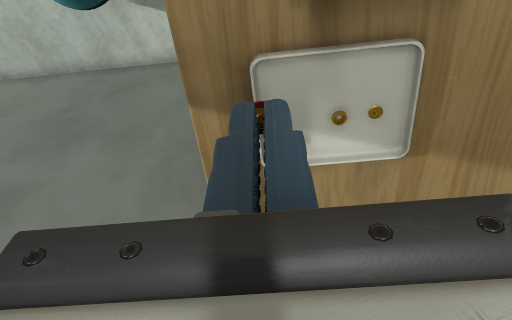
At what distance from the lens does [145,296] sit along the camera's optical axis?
0.065 meters

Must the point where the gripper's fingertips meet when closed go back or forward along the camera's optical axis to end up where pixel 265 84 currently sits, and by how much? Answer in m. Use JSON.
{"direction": "forward", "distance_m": 0.169}

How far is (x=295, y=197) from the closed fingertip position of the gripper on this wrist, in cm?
6.9

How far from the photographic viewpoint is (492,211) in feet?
0.235

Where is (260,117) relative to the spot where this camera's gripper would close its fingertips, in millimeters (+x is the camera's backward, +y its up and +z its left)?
(2, 1, 0)

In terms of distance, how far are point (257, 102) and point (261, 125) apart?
0.010 metres

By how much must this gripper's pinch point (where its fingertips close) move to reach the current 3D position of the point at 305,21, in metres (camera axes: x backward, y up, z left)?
(-0.140, 0.099, -0.039)

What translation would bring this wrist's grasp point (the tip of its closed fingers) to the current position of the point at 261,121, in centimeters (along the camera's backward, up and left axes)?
(0.5, -0.1, 0.0)

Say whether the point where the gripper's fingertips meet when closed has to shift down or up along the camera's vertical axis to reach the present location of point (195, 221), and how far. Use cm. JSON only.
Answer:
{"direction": "down", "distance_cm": 3.2}

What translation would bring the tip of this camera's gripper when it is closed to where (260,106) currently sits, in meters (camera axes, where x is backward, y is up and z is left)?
(0.002, 0.006, 0.000)

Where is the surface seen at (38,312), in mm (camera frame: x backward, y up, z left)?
(-64, -27, 39)

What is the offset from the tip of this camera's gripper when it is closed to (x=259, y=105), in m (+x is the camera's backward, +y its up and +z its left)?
(0.003, 0.006, 0.001)

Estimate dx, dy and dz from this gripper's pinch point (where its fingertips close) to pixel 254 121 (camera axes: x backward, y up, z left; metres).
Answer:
(0.018, -0.002, 0.003)

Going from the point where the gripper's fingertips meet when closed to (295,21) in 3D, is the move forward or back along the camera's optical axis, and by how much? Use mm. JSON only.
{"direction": "forward", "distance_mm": 140}

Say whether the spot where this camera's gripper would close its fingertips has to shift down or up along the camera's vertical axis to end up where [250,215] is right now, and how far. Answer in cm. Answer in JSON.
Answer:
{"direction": "down", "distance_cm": 3.0}

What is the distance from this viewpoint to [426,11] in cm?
29.8

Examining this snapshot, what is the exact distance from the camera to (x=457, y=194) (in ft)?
1.346

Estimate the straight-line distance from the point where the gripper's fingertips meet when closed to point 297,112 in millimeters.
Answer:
191
